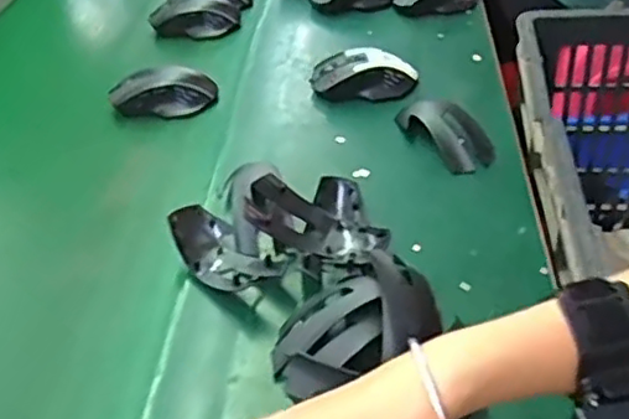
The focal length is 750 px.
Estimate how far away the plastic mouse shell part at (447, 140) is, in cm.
74.2
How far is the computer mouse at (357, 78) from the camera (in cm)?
83.4
